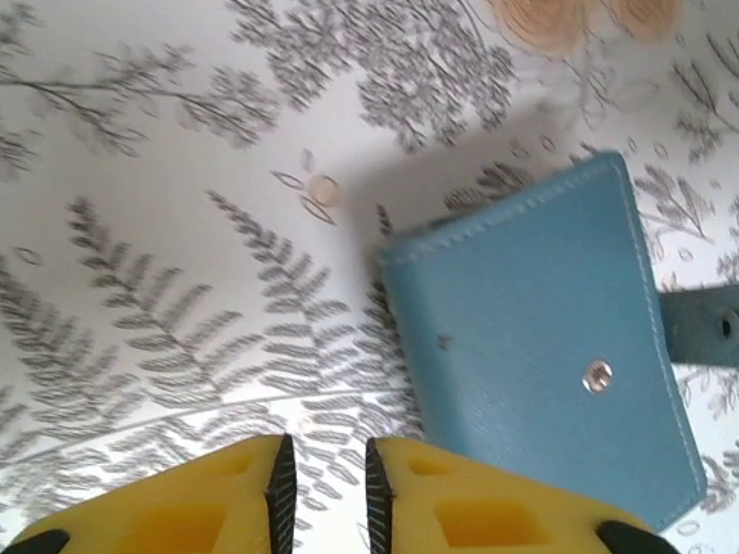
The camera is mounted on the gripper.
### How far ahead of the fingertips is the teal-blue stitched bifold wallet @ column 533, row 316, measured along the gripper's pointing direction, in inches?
2.0 inches.

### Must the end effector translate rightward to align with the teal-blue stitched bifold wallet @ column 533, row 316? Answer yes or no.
Yes.

